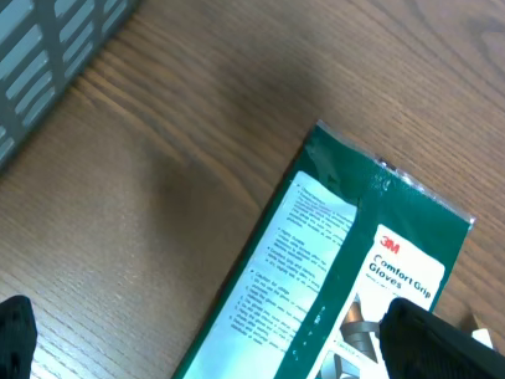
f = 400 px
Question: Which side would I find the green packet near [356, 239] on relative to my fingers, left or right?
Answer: right

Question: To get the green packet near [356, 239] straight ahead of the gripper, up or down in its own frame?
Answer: down

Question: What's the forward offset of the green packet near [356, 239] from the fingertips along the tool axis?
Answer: about 16.3 cm

